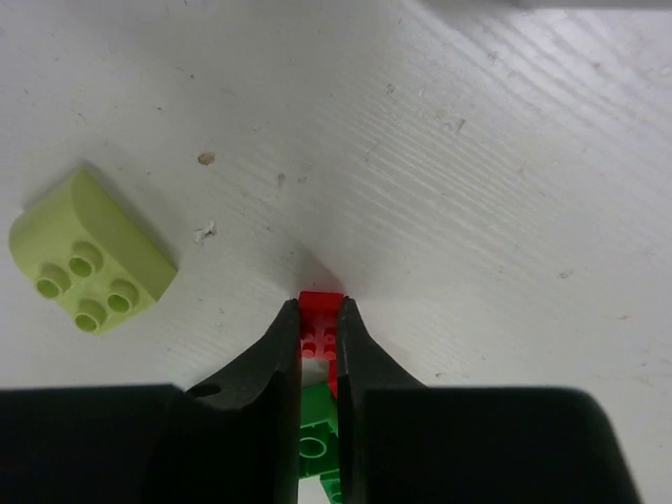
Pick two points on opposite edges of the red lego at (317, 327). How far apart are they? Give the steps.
True size ≈ 2.4 cm
Edge pixels: (314, 357), (321, 293)
Size in the image = √((321 - 314)² + (357 - 293)²) = 64 px
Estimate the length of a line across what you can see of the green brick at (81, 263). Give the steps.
True size ≈ 3.6 cm
Edge pixels: (46, 297), (130, 219)
Size in the image = √((130 - 46)² + (297 - 219)²) = 115 px
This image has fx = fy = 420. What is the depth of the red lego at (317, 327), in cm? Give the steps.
Distance = focal length · true size / size in the image = 420 · 2.4 / 64 = 15.8 cm
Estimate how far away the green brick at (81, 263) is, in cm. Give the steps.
Distance = focal length · true size / size in the image = 420 · 3.6 / 115 = 13.1 cm
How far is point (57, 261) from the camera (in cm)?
13.1
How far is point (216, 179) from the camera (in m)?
0.14
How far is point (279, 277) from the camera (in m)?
0.15
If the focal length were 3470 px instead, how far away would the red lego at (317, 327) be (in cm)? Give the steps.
Distance = focal length · true size / size in the image = 3470 · 2.4 / 64 = 130.1 cm
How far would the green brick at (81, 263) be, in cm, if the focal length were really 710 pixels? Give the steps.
Distance = focal length · true size / size in the image = 710 · 3.6 / 115 = 22.2 cm
